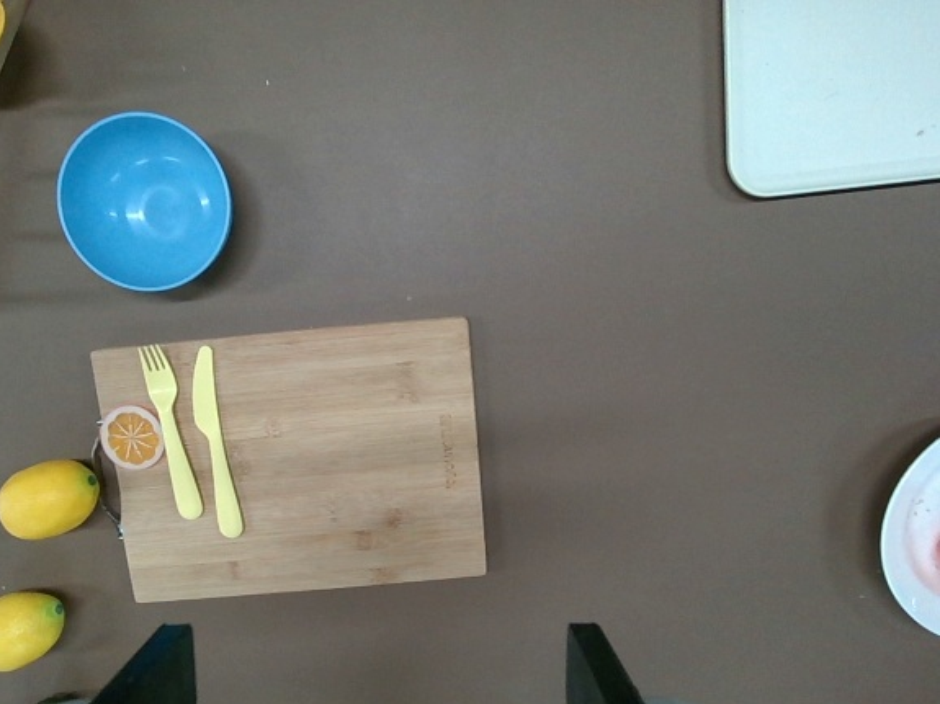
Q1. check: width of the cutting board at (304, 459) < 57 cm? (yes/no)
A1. yes

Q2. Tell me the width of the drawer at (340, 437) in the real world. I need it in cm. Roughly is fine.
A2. I can't tell, because I don't see any drawer.

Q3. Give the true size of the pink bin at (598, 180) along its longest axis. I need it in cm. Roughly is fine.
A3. I don't see a pink bin.

